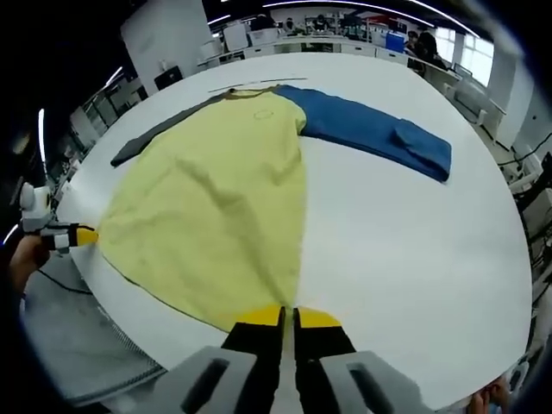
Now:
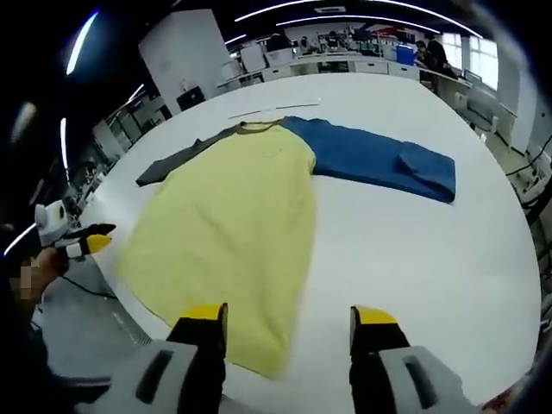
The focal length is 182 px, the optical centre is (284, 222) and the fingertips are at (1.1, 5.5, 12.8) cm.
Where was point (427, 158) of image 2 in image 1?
[423, 137]
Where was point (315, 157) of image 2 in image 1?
[306, 120]
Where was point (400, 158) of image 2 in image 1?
[396, 133]
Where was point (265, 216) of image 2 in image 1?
[256, 171]
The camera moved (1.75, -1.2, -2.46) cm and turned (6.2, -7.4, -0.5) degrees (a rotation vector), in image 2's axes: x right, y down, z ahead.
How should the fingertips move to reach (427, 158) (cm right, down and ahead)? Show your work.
Match in image 1: (423, 137)
Lens distortion: too large to triangulate
Depth ~ 20.0 cm
Right of the camera ~ 21.5 cm
Down from the camera ~ -9.7 cm
From the fingertips = (right, down, depth) - fingertips = (21.5, -9.7, 20.0) - (1.1, 5.5, 12.8) = (20.4, -15.2, 7.2) cm
Is that point where the fingertips would close? no
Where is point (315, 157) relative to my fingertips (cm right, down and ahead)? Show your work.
Match in image 1: (306, 120)
Lens distortion: too large to triangulate
Depth ~ 24.4 cm
Right of the camera ~ 4.3 cm
Down from the camera ~ -9.3 cm
From the fingertips = (right, down, depth) - fingertips = (4.3, -9.3, 24.4) - (1.1, 5.5, 12.8) = (3.2, -14.8, 11.6) cm
Is that point where the fingertips would close? no
